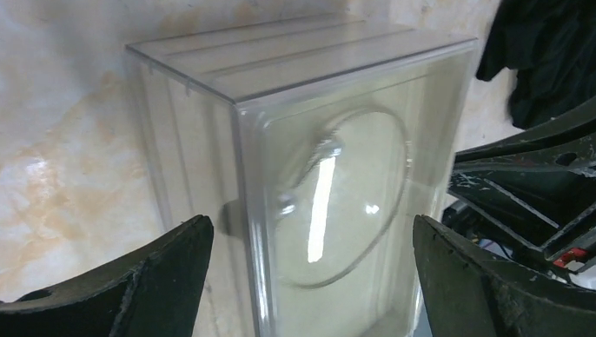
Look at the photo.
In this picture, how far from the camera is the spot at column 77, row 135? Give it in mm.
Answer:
181
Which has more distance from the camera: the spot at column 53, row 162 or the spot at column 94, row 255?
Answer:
spot at column 94, row 255
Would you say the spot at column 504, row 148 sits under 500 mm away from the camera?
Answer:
yes
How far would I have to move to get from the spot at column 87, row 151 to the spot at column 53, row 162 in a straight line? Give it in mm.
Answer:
15
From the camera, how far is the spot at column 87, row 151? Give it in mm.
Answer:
187
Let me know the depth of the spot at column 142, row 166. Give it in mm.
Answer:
208
